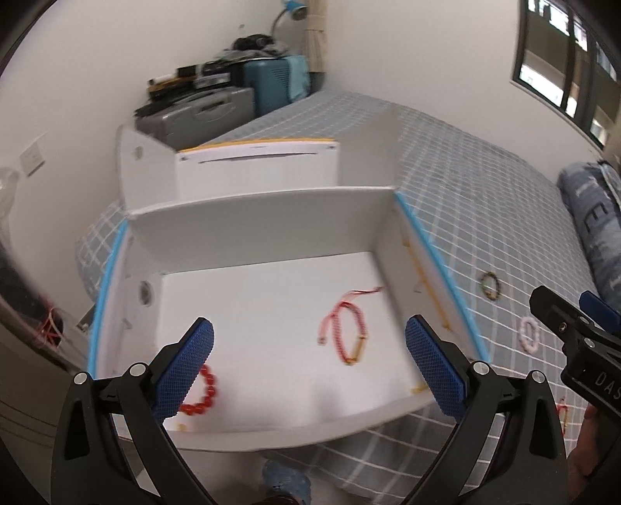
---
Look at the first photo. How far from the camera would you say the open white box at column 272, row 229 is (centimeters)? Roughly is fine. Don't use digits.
Twenty-nine centimetres
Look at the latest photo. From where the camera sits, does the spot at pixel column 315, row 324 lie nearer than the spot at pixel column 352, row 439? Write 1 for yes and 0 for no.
0
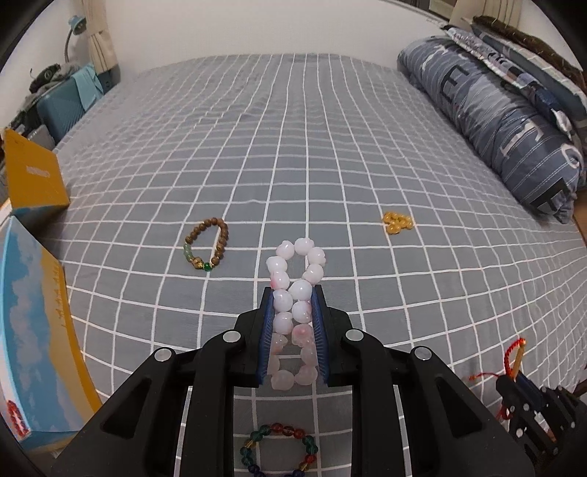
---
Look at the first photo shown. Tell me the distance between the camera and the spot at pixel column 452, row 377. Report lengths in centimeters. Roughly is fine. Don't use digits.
Six centimetres
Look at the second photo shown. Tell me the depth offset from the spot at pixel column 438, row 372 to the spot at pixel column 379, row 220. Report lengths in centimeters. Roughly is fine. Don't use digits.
Twenty-two centimetres
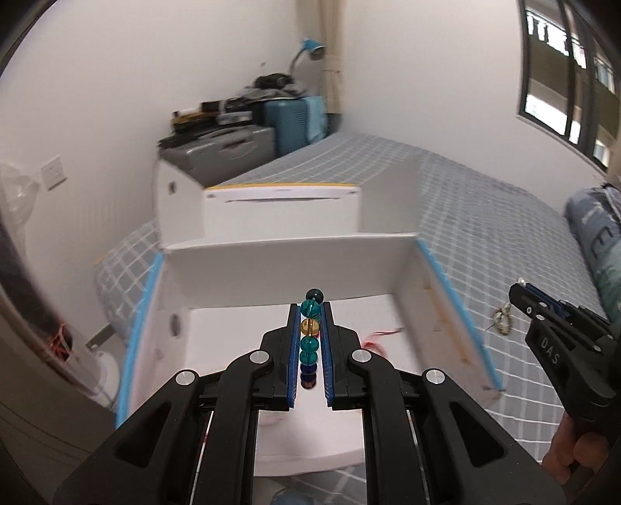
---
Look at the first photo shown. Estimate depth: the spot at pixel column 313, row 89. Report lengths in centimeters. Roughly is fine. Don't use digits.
One hundred thirteen centimetres
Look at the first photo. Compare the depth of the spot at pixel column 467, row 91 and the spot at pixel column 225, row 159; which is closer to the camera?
The spot at pixel column 225, row 159
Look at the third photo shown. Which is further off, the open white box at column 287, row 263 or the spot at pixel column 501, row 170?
The spot at pixel column 501, row 170
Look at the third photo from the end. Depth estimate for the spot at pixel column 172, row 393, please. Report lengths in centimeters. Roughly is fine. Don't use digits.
Six centimetres
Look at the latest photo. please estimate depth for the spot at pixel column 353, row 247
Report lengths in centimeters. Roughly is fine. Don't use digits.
Twenty-nine centimetres
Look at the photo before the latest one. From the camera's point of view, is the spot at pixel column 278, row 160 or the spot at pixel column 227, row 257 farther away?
The spot at pixel column 278, row 160
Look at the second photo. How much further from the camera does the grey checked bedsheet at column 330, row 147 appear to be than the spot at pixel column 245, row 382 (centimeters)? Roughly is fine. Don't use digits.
Thirty-two centimetres
